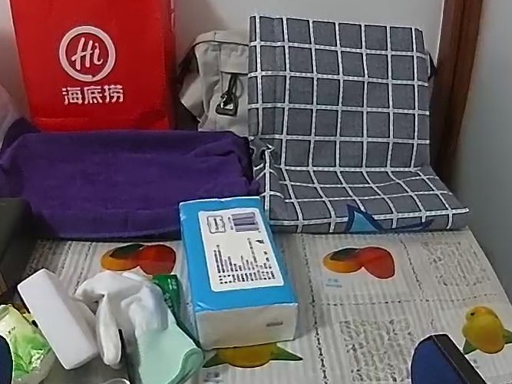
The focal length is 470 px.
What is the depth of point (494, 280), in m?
0.481
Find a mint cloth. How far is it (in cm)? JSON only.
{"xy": [169, 358], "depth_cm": 38.5}
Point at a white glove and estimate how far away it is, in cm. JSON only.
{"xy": [127, 304], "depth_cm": 41.5}
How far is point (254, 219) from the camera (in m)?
0.484
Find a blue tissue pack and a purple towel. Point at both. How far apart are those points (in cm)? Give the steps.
Blue tissue pack: at (238, 266), depth: about 42.6 cm
Purple towel: at (119, 181), depth: about 64.8 cm
Offset in the image plane: about 17.5 cm
Depth offset = 64.8 - 42.6 = 22.2 cm
Total distance = sqrt(offset in the image plane^2 + depth offset^2) = sqrt(17.5^2 + 22.2^2) = 28.3 cm
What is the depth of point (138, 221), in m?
0.527
